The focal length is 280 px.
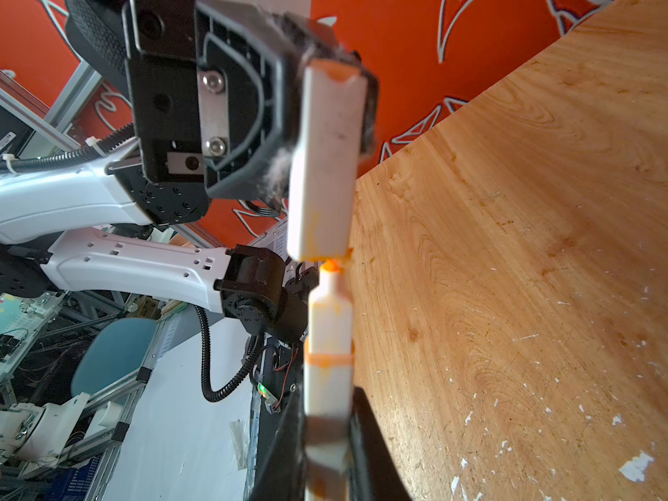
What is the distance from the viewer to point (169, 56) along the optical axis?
10.1 cm

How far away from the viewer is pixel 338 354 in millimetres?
70

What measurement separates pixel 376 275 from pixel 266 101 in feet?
1.183

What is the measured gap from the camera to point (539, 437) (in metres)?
0.219

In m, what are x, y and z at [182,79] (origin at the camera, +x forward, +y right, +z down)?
(0.108, -0.060, -0.063)

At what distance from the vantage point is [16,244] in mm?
280

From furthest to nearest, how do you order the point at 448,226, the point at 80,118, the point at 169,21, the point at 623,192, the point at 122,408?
1. the point at 122,408
2. the point at 80,118
3. the point at 448,226
4. the point at 623,192
5. the point at 169,21

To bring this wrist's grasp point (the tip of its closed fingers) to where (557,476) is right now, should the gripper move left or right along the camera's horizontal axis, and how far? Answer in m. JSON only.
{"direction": "right", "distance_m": 0.159}

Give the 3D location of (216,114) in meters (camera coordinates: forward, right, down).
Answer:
(0.103, -0.044, -0.048)

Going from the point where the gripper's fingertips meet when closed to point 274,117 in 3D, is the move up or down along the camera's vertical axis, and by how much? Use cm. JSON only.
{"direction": "up", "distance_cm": 7.3}

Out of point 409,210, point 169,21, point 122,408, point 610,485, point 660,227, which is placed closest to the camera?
point 169,21

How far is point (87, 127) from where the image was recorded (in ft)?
1.696

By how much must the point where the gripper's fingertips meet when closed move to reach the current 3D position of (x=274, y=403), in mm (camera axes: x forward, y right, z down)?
(276, -75, 139)

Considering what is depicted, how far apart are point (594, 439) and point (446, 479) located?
0.109 m

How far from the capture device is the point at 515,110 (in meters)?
0.418

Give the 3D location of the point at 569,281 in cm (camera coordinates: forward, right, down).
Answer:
(26.2, 21.5, 2.6)

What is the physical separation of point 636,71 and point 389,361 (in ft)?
1.420

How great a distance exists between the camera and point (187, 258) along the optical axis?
1.099 feet

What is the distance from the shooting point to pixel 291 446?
6.3cm

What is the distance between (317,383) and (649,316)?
0.285m

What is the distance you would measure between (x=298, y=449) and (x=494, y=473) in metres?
0.238

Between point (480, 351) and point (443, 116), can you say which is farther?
point (443, 116)

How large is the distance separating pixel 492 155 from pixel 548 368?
0.900 feet

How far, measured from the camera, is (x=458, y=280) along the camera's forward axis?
327 millimetres

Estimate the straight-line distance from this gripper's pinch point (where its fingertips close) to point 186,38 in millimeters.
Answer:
130

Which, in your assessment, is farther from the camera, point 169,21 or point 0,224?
point 0,224

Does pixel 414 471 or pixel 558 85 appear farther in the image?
pixel 558 85
